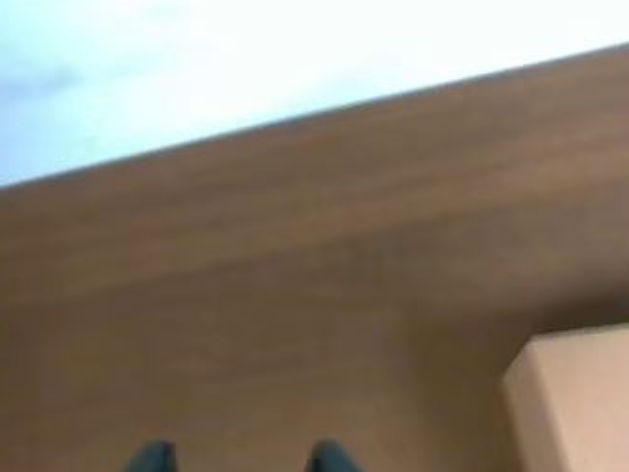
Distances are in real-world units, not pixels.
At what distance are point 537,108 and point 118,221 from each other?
437 millimetres

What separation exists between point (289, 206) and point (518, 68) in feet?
0.920

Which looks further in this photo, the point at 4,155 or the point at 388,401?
the point at 4,155

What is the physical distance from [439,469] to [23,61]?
0.485 meters

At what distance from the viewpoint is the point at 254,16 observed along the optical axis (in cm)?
53.2

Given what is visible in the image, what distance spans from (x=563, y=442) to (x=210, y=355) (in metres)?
0.289

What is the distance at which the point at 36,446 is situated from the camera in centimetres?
51.1

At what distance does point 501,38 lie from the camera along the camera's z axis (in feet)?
2.039

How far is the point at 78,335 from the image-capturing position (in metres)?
0.559

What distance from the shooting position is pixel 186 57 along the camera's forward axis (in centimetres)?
55.4

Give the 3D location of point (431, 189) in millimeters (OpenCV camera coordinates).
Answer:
(109, -44, 601)

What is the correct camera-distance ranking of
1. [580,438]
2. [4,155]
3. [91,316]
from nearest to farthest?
[580,438]
[91,316]
[4,155]

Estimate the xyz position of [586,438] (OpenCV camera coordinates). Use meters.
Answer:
(0.164, 0.124, 0.384)

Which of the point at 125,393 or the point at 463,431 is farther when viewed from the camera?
the point at 125,393

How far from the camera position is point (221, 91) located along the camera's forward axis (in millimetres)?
602

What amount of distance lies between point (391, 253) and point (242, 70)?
0.728 ft

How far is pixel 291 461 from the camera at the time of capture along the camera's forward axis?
48.9cm

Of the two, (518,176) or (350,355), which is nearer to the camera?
(350,355)

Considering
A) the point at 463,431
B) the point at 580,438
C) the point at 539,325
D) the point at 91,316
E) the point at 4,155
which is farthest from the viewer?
the point at 4,155

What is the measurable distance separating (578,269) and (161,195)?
0.400m

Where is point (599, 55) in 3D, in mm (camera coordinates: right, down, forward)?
(288, -183, 660)

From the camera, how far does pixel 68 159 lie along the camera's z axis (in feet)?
2.094

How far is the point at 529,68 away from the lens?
26.00 inches
